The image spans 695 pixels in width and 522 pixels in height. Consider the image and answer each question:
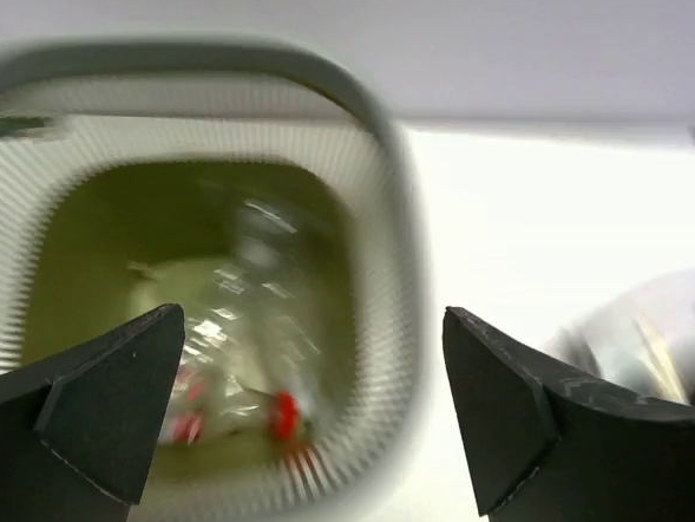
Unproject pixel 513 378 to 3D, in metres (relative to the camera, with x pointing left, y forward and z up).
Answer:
(-0.033, 0.092, -0.023)

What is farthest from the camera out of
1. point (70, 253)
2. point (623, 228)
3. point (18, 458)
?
point (623, 228)

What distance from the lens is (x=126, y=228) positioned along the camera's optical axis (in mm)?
379

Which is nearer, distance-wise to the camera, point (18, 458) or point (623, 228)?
point (18, 458)

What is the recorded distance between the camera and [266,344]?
0.473m

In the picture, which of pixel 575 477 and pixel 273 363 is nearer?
pixel 575 477

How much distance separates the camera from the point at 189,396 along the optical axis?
443 millimetres

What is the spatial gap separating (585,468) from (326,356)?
16.03 inches

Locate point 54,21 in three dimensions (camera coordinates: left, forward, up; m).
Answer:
(0.277, 0.424, 0.227)

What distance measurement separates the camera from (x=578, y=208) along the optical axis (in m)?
0.608

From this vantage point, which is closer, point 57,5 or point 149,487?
point 149,487

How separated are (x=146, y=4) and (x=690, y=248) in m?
0.693

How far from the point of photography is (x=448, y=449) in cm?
48.5

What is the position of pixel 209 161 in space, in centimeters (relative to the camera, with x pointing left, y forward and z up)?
(10.5, 34.7, 7.6)

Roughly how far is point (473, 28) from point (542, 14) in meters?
0.065

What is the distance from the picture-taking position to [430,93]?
564mm

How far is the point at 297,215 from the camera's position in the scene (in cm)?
40.8

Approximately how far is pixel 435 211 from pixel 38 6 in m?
0.458

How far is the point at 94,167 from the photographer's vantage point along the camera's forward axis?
0.314 m

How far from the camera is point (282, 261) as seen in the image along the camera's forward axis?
0.488m

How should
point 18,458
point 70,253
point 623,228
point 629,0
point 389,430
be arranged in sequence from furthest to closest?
1. point 623,228
2. point 629,0
3. point 70,253
4. point 389,430
5. point 18,458

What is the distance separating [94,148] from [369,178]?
188 mm

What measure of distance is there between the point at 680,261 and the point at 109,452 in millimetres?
695
